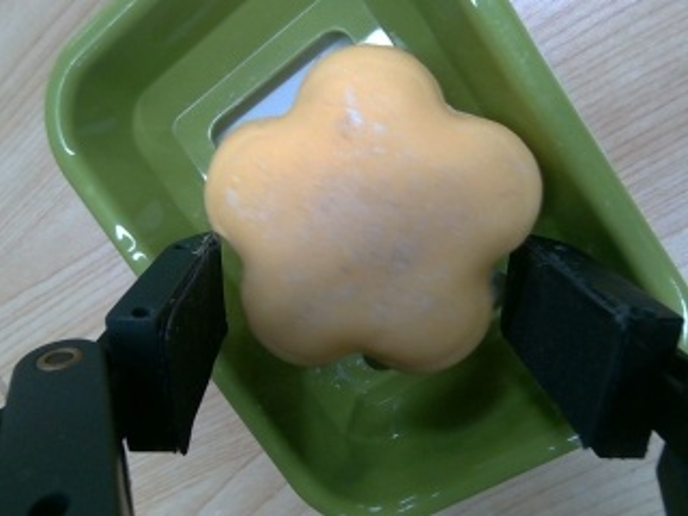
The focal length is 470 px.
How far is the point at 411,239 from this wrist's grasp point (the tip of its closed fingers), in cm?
3.9

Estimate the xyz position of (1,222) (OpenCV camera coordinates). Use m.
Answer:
(-0.111, -0.011, 0.144)

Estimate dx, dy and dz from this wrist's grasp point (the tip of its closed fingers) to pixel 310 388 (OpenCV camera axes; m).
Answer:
(-0.013, 0.033, 0.015)

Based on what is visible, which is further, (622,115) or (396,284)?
(622,115)

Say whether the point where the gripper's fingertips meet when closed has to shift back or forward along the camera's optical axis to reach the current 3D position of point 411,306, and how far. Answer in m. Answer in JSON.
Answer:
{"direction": "back", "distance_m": 0.036}

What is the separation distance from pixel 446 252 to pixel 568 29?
0.076 m

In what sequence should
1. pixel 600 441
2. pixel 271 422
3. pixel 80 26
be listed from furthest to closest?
pixel 80 26, pixel 271 422, pixel 600 441

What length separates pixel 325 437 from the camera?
0.395ft

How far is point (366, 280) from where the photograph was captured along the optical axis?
0.248 feet

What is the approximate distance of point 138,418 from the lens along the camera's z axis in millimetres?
68

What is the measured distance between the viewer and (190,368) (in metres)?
0.075

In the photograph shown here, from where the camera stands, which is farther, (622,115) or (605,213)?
(622,115)

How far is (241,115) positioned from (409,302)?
73 mm

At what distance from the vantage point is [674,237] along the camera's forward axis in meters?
0.121

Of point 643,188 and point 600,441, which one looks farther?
point 643,188

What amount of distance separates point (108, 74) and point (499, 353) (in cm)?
11.1

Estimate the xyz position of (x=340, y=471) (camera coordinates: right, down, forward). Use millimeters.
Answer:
(-1, 52, 114)

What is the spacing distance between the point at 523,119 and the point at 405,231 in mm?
40

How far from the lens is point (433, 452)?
111mm

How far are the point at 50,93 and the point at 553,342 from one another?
0.107 meters

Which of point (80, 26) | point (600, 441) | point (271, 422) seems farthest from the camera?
point (80, 26)

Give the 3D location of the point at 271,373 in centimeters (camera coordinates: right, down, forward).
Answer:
(-1.6, 2.5, 10.1)

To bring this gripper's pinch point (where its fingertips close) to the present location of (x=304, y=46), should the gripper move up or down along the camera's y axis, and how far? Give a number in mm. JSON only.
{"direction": "up", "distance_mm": 55}

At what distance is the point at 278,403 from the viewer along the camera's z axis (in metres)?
0.110

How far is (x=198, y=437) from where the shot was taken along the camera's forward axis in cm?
15.0

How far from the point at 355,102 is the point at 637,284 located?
0.183 ft

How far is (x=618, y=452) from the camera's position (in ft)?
0.235
